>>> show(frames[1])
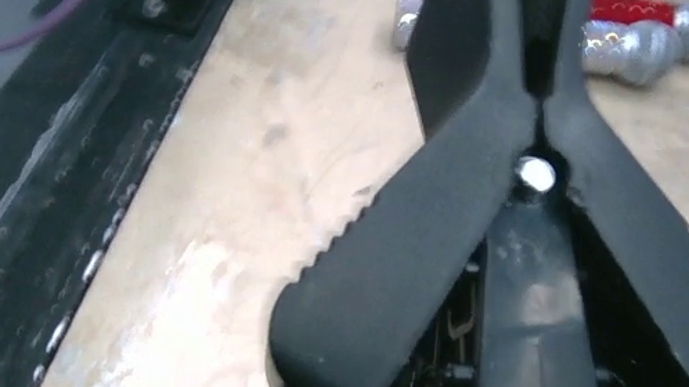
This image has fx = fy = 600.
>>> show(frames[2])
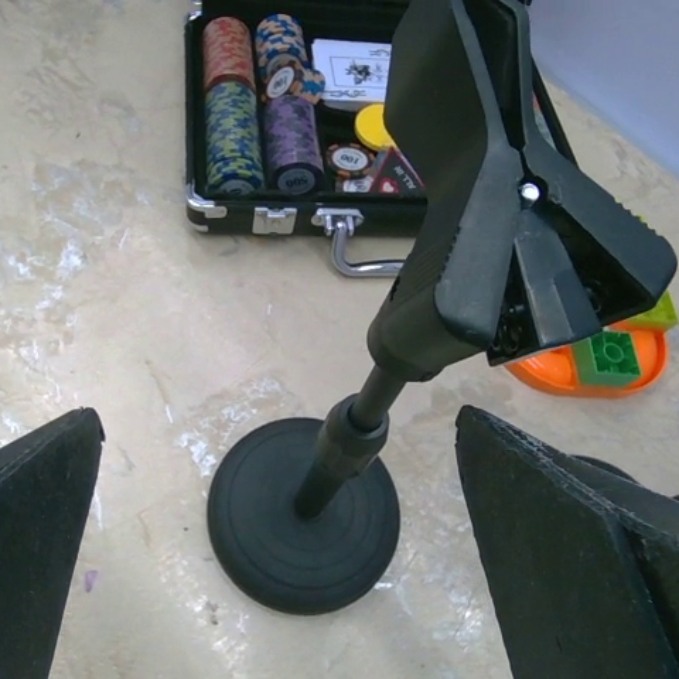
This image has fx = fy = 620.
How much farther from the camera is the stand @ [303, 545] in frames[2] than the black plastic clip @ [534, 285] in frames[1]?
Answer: 0.262 meters
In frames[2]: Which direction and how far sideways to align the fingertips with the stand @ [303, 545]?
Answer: Right 0.014 meters
